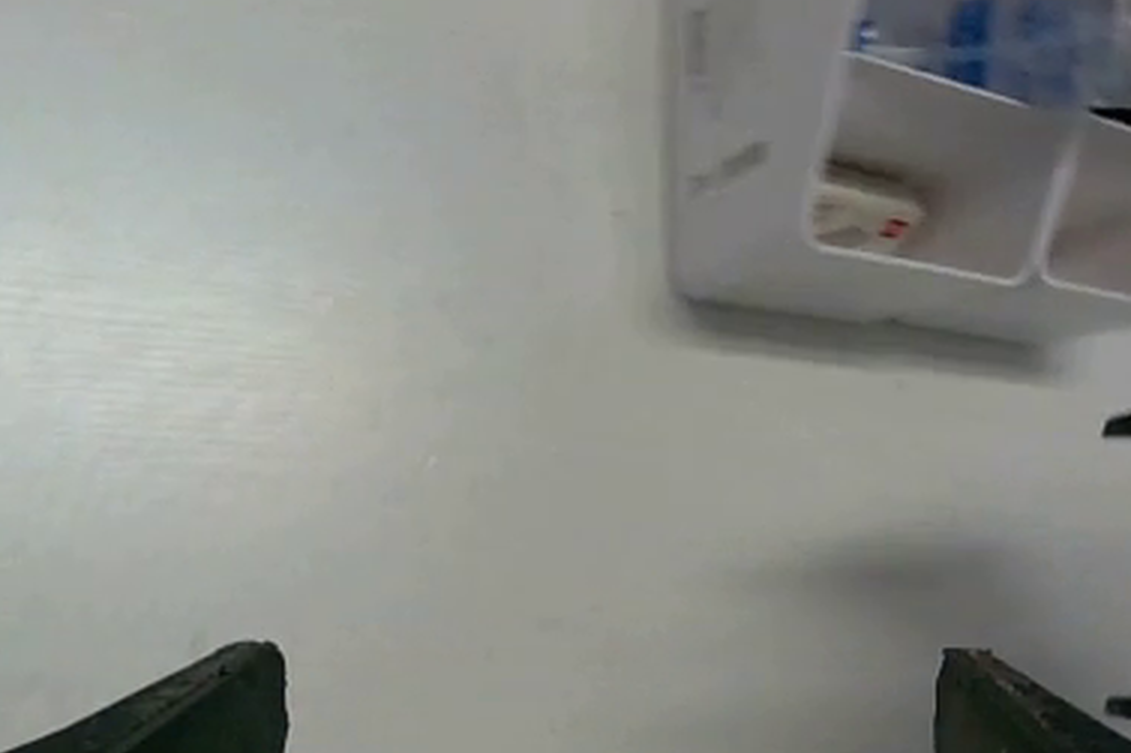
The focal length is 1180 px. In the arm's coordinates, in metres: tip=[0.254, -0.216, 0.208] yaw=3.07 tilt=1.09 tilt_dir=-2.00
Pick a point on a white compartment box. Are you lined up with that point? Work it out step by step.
White compartment box: pixel (1078, 256)
Where the gripper would land if lowered vertically: (216, 659)
Error right in the image: about 0.320 m
Error up in the image: about 0.161 m
Image right, in the arm's axes = (cos(yaw), sin(yaw)) = (cos(3.07), sin(3.07)) = (-0.997, 0.072)
Image up, in the arm's axes = (-sin(yaw), cos(yaw)) = (-0.072, -0.997)
Move = error right * image right + error up * image up = 0.320 * (-0.997, 0.072) + 0.161 * (-0.072, -0.997) = (-0.331, -0.137) m
New position = tip + move = (0.254, -0.216) + (-0.331, -0.137) = (-0.077, -0.353) m
Distance to move = sqrt((-0.331)^2 + (-0.137)^2) = 0.358 m
Lined up (within 0.02 m)? 0.358 >= 0.02, so no
